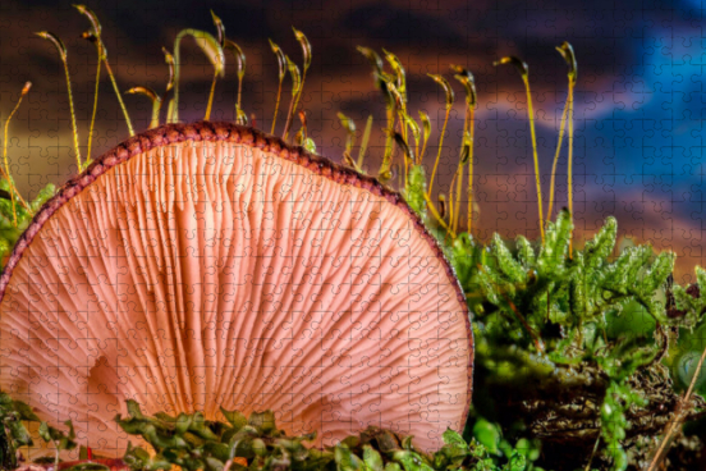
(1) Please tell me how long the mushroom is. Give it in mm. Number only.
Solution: 47
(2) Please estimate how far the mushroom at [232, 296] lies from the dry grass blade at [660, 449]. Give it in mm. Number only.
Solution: 51
